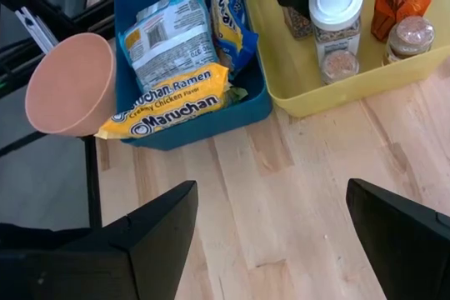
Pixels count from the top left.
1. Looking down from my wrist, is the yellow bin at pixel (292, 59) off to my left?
no
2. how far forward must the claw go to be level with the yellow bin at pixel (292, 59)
27.4 cm
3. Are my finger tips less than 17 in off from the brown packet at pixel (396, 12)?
yes
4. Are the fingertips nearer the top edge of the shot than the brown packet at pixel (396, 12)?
no
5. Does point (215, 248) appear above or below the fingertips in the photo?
below
